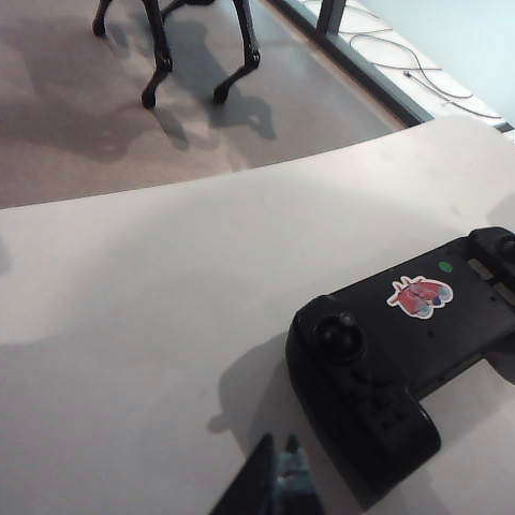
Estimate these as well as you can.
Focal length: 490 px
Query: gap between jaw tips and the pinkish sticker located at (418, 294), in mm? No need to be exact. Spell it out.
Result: two hundred sixty-five millimetres
